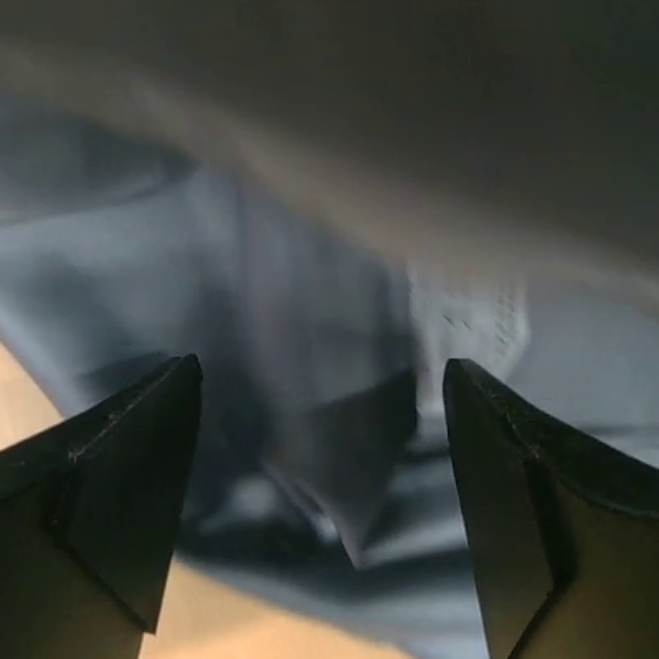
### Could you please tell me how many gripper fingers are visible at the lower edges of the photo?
Two gripper fingers are visible.

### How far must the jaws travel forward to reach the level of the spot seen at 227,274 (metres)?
The spot seen at 227,274: 0.020 metres.

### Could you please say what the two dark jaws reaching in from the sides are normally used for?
They are normally used for grasping and holding objects.

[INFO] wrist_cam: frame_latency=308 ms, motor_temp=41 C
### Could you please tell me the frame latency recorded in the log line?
308 ms

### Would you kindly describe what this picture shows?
A blurry close-up shows dark grey-blue fabric with a pale label-like patch on it, lying on a light tan surface between two dark gripper fingers, with a dark shape across the top.

